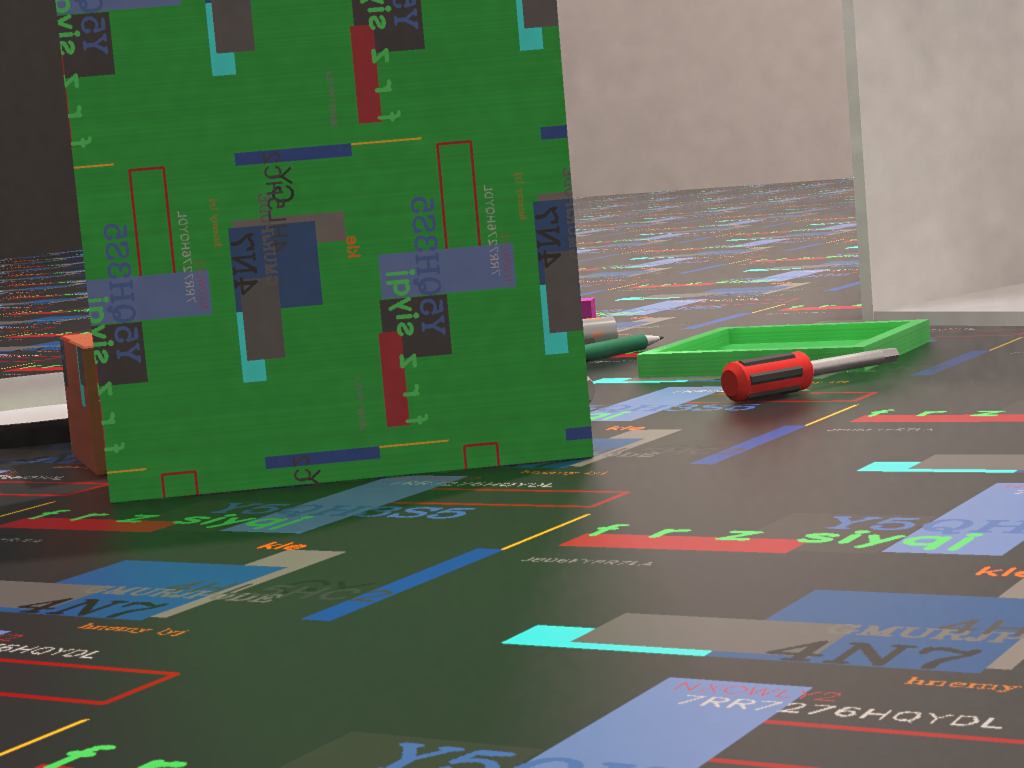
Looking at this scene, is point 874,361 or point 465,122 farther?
point 874,361

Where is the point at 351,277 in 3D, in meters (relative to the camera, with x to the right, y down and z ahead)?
(-0.061, -0.041, 0.769)

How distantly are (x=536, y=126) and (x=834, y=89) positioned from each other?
385.7 cm

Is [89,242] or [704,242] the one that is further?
[704,242]

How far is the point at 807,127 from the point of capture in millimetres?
4561

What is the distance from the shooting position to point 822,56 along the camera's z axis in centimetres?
451.9

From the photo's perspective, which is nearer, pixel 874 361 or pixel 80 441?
pixel 80 441

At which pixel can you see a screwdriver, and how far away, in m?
(790, 372), 0.913 m

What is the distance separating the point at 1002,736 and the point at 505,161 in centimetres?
41.9

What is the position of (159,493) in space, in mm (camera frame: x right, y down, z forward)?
(-136, 42, 772)

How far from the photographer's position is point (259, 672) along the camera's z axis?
1.614 feet

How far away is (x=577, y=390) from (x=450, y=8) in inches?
6.06

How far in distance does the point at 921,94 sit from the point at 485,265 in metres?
0.545

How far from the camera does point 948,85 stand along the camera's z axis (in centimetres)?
125.0

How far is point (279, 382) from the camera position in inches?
30.36

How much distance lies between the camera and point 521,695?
45.1cm

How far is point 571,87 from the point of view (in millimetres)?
4858

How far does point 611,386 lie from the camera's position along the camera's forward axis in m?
1.012
